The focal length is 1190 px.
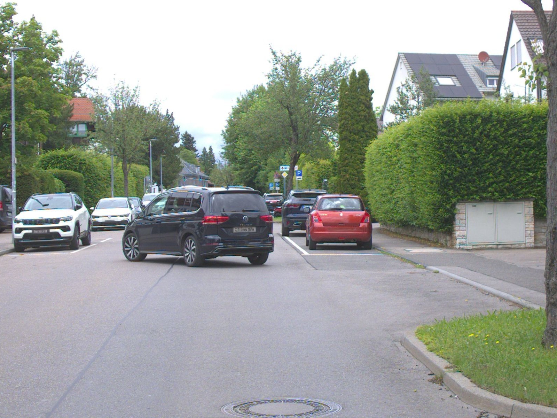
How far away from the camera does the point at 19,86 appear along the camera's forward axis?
51.5 m

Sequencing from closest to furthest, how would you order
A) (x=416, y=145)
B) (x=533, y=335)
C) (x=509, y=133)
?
(x=533, y=335), (x=509, y=133), (x=416, y=145)

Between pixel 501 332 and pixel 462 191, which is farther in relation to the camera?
pixel 462 191

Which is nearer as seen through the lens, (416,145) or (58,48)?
(416,145)

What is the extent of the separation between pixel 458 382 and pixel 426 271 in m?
13.7

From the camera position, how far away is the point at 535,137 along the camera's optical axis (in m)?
30.8

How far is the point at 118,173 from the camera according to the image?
78.4 meters

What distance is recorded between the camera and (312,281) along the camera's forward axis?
20569mm

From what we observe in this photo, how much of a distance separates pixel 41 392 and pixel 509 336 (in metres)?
4.47

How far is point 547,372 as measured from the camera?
8.97 m

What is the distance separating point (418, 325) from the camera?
44.7 feet

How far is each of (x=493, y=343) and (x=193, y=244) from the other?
14.7 m

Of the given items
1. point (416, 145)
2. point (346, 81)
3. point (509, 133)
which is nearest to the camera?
point (509, 133)

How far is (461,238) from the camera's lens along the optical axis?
103 feet

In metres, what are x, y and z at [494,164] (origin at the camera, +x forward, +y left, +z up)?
(30.72, -5.56, 1.15)

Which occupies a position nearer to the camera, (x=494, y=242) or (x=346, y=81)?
(x=494, y=242)

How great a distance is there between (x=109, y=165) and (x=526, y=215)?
48880 mm

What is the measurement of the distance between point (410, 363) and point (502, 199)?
67.6ft

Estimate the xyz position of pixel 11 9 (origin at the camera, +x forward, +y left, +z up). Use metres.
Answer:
(53.30, 11.94, 8.86)

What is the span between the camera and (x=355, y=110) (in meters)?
59.9

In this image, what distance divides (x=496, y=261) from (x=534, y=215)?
5.81m

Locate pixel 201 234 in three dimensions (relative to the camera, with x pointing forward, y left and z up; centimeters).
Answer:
(2477, 160, -52)

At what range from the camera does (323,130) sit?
62.3 metres
